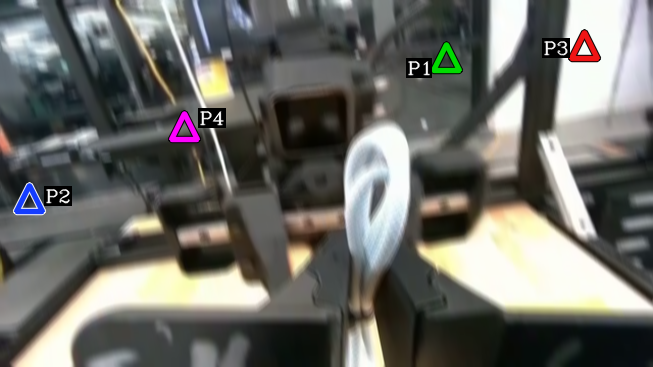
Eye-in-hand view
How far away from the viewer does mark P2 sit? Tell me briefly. From where the picture was taken, mark P2 is about 10.6 ft away.
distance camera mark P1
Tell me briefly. From the lens, mark P1 is about 10.9 ft away.
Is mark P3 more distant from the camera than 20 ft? No
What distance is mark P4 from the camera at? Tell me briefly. Mark P4 sits 2.7 ft from the camera.
